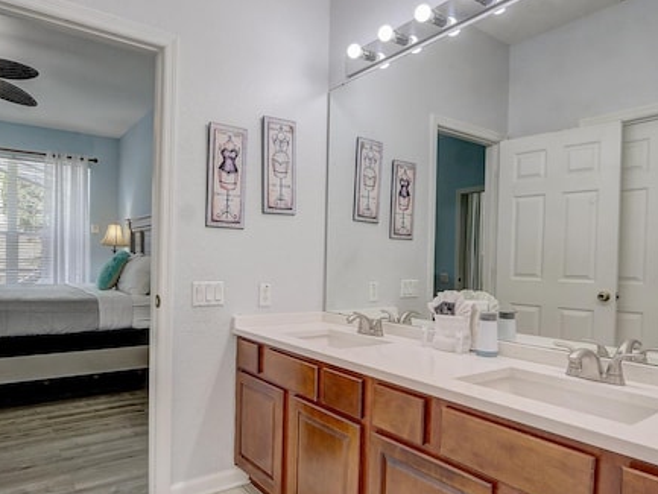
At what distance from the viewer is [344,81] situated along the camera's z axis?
255cm

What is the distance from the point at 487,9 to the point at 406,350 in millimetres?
1377

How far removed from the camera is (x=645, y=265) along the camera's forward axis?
1.55 m

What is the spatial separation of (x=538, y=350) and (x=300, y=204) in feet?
4.37

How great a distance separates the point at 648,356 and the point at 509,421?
0.60 m

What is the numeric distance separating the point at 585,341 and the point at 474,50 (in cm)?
122

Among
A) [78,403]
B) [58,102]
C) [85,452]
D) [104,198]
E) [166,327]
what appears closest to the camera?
[166,327]

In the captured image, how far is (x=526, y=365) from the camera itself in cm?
165

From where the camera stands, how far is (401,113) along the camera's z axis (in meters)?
2.36

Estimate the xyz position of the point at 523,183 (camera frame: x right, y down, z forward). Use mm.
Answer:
(727, -237, 1878)

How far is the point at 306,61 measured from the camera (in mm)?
2561

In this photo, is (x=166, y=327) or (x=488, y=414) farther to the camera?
(x=166, y=327)

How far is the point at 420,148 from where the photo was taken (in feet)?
7.47

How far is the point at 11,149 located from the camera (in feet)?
17.7

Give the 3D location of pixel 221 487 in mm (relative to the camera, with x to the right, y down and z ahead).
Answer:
(-536, 1192, 2214)

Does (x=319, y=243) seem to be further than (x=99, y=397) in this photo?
No

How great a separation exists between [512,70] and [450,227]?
65 cm

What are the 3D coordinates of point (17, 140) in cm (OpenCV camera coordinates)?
(-389, -133, 551)

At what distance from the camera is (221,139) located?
7.25ft

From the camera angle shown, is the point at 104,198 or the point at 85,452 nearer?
the point at 85,452

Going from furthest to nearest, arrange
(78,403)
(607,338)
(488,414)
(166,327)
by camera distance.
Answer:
(78,403) → (166,327) → (607,338) → (488,414)

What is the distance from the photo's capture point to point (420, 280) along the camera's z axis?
7.33 ft

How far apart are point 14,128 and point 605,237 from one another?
249 inches
